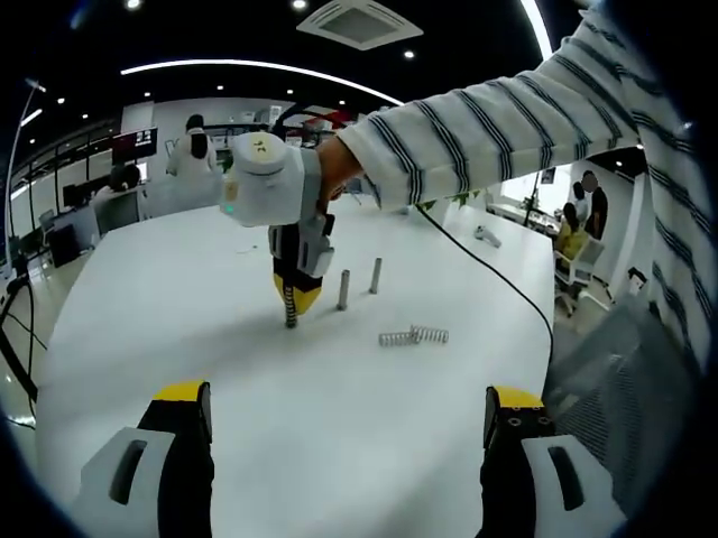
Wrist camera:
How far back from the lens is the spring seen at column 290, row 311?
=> It's roughly 10.9 in from the lens.
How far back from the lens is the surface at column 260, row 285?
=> It's roughly 14.5 in from the lens.
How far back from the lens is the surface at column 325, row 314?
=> It's roughly 12.7 in from the lens.
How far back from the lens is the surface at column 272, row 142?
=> It's roughly 5.9 in from the lens.
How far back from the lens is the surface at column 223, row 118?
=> It's roughly 162.5 in from the lens.
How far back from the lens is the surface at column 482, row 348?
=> It's roughly 11.1 in from the lens.
